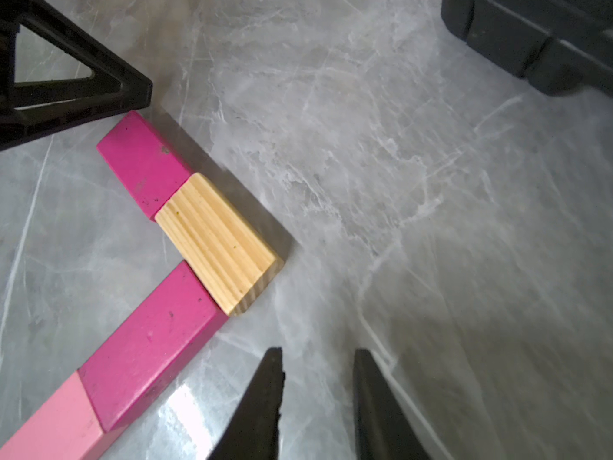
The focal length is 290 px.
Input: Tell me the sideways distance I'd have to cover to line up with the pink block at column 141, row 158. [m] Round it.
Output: Left 0.09 m
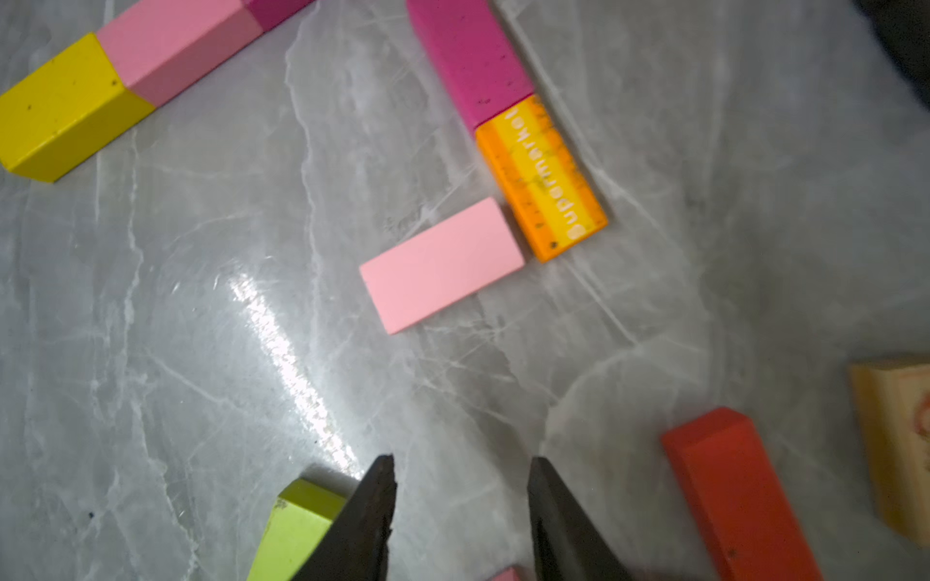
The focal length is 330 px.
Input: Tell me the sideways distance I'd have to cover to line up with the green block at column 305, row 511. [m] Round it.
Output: Left 0.06 m
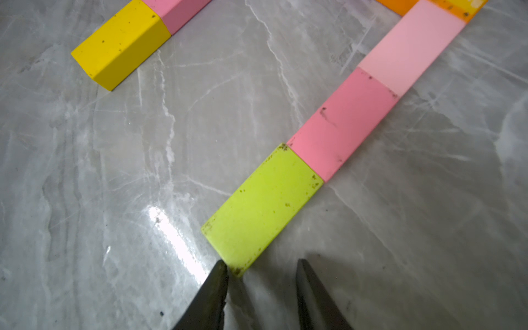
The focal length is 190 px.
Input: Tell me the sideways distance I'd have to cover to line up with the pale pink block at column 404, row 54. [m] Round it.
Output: Right 0.08 m
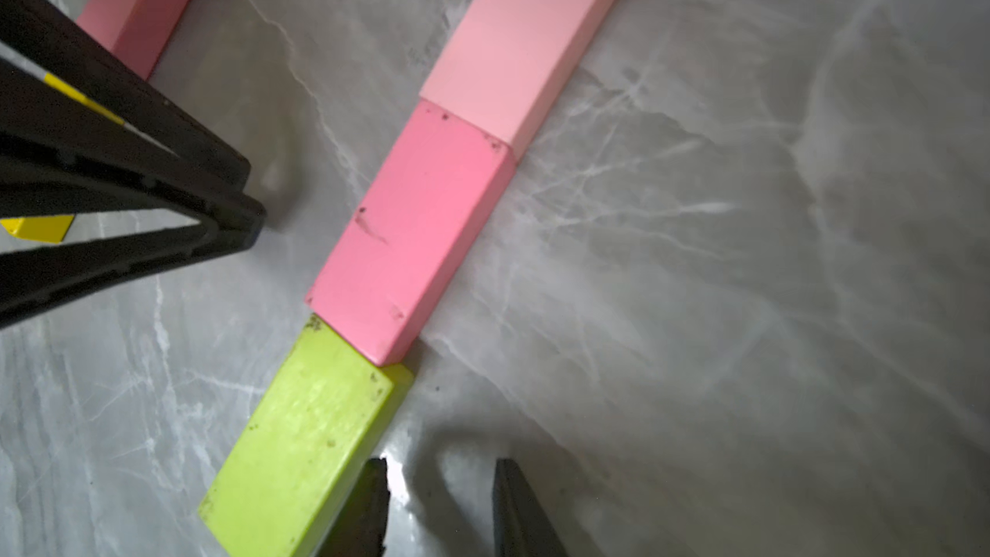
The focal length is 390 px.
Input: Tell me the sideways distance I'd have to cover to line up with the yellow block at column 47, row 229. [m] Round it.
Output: Left 0.16 m
